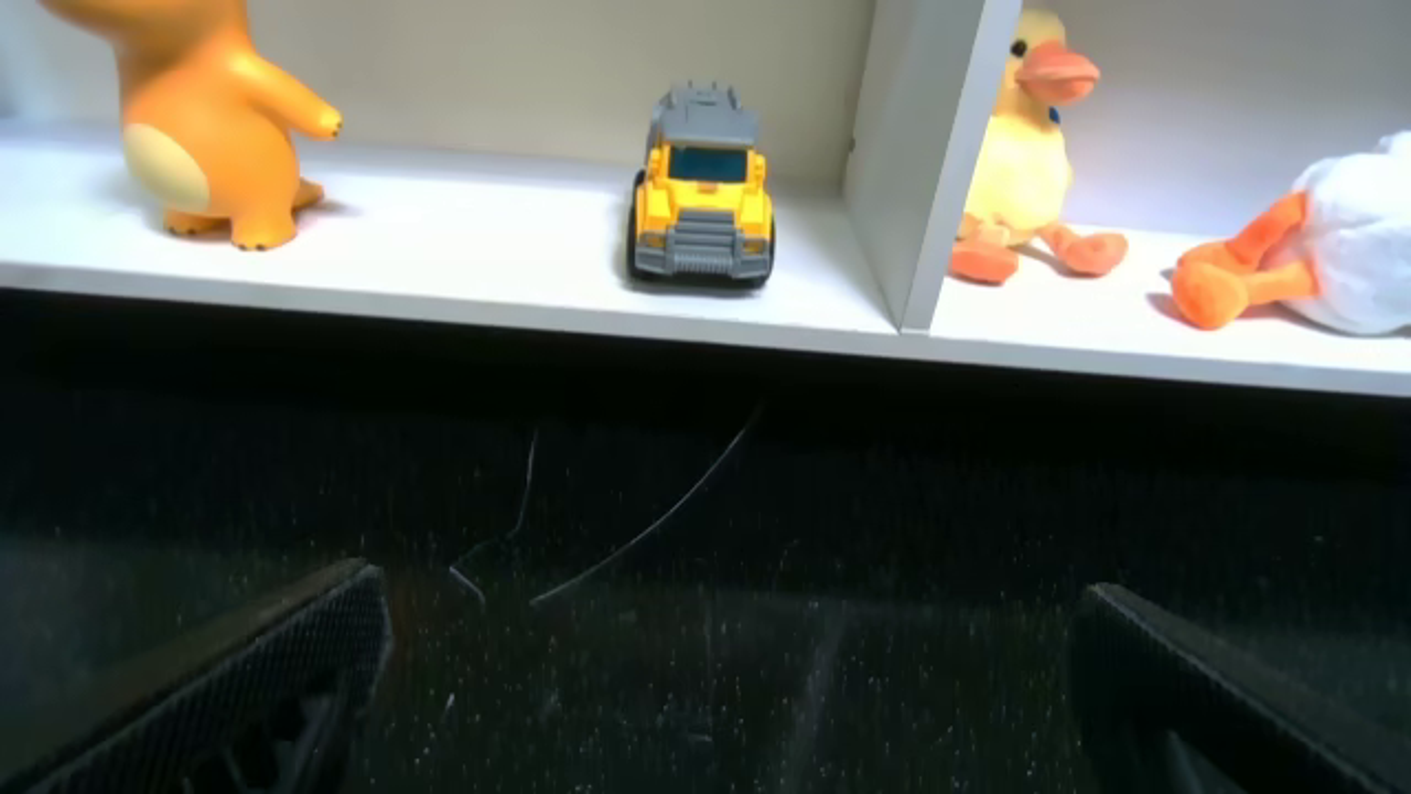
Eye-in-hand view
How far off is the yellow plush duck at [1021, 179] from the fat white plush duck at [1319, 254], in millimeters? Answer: The actual distance between the fat white plush duck at [1319, 254] and the yellow plush duck at [1021, 179] is close to 126 millimeters.
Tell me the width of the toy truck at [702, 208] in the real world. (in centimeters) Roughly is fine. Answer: To fit around the toy truck at [702, 208], the fingers should spread 5 centimeters.
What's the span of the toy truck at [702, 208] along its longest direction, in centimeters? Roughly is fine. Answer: The length of the toy truck at [702, 208] is about 8 centimeters.
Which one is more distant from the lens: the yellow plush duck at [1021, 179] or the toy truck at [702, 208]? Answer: For the yellow plush duck at [1021, 179] versus the toy truck at [702, 208], the deeper object is the yellow plush duck.
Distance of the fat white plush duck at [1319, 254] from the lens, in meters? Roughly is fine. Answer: The distance from the camera to the fat white plush duck at [1319, 254] is 0.31 meters.
